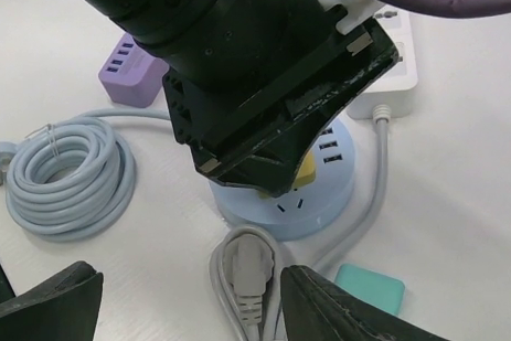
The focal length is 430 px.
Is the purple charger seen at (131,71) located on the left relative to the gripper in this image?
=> yes
